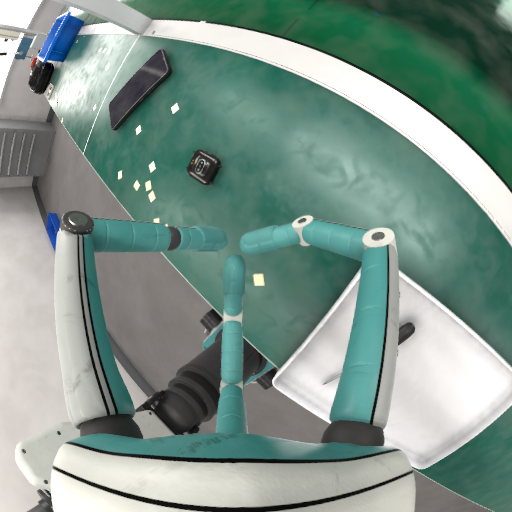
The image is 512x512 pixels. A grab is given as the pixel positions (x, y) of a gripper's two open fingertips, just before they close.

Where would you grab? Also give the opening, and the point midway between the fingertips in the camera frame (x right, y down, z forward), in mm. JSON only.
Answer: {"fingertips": [[195, 188], [215, 145]], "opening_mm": 60, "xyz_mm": [-64, -111, 278]}

